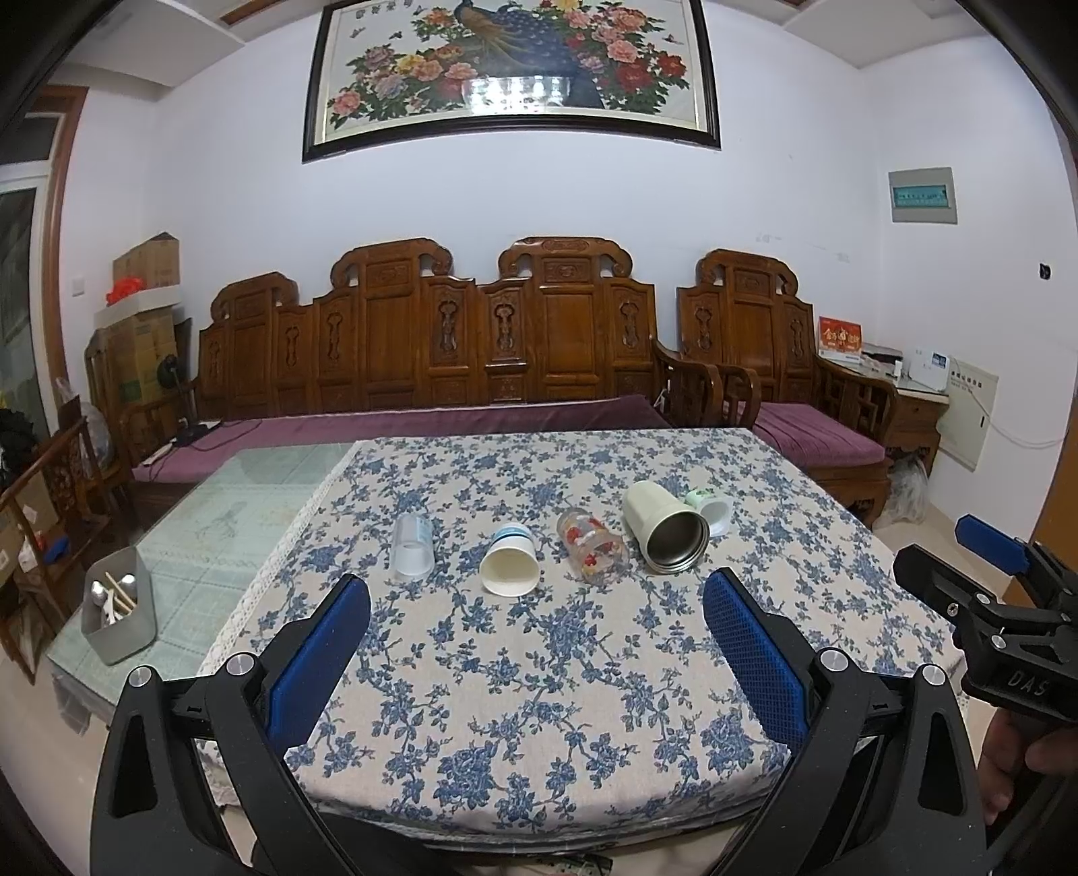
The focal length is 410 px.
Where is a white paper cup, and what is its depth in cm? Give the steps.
Position in the image: (510, 561)
Endpoints: (479, 567), (536, 556)
Apparent size = √((536 − 479)² + (567 − 556)²) = 58 px
Physical size ≈ 6.9 cm
Depth = focal length × physical size ÷ apparent size = 410 × 6.9 ÷ 58 = 48.8 cm
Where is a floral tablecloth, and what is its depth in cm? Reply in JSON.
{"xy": [539, 673], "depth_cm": 37.4}
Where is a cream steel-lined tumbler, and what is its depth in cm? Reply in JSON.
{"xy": [663, 525], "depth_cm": 50.9}
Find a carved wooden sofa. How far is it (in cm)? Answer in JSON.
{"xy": [431, 350], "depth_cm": 155.2}
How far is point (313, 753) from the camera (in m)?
0.264
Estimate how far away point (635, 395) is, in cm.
159.5
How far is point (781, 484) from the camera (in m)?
0.720
